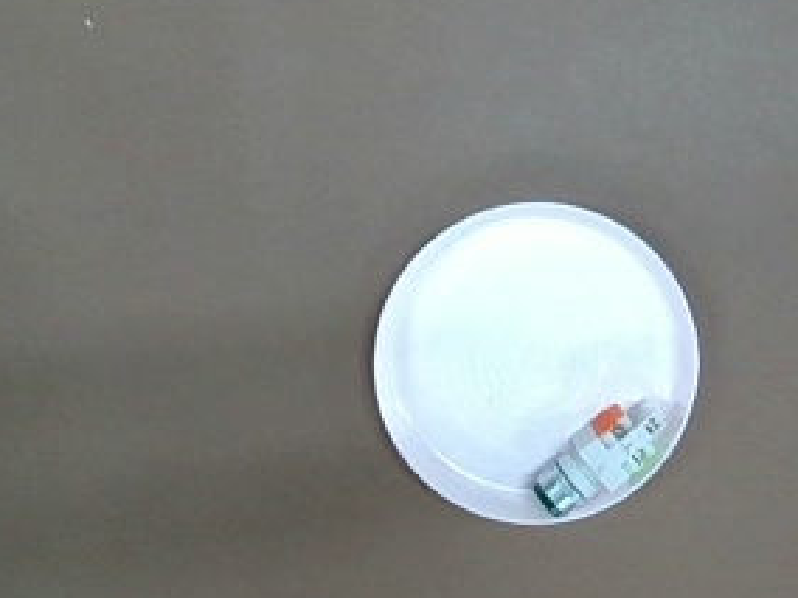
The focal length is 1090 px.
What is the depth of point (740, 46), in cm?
62.4
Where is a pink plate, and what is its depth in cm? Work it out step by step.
Pixel: (512, 324)
Opposite edges: (372, 364), (698, 364)
Size in the image = 698 - 372 = 326 px
Actual size ≈ 18.5 cm
Distance = focal length · actual size / size in the image = 1090 · 18.5 / 326 = 61.9 cm
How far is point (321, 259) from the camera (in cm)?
62.2
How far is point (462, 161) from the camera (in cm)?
62.2
